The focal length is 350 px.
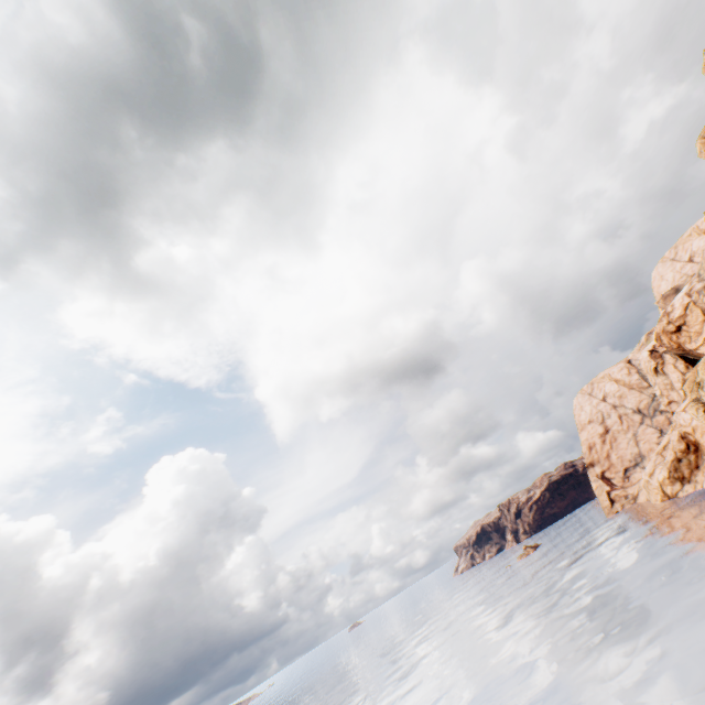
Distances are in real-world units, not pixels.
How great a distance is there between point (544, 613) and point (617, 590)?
1160 centimetres

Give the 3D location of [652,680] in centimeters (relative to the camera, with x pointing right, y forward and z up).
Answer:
(1909, 2242, -2085)

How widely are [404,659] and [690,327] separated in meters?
83.6

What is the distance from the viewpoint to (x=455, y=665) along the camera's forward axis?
48.0 metres

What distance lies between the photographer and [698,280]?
64000 mm

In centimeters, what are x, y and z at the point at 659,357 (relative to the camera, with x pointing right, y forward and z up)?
(6364, 7312, -103)

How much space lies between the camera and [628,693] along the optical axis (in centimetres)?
2262

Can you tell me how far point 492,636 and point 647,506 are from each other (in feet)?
140

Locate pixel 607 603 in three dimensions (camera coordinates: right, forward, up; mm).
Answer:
(27106, 37469, -26638)

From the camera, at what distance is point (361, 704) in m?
58.1

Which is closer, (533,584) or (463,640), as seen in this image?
(463,640)

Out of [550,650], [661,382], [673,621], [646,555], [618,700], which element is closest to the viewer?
[618,700]

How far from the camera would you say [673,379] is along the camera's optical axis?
228ft

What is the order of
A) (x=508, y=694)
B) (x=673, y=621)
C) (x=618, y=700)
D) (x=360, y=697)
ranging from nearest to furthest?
(x=618, y=700), (x=673, y=621), (x=508, y=694), (x=360, y=697)

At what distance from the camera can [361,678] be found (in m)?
78.6

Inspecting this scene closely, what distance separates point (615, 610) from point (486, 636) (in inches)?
974

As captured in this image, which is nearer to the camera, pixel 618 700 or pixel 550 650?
pixel 618 700

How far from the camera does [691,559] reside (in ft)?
116

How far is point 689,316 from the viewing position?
211ft

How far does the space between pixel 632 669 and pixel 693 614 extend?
6.67 meters

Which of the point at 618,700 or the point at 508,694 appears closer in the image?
the point at 618,700

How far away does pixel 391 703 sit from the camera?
163 feet

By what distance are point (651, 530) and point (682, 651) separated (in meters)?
37.2
